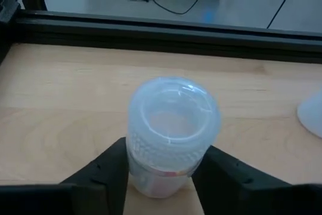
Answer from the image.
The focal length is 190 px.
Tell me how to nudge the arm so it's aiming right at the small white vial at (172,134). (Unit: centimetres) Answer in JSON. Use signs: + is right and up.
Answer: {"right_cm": 0.2, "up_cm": 2.2}
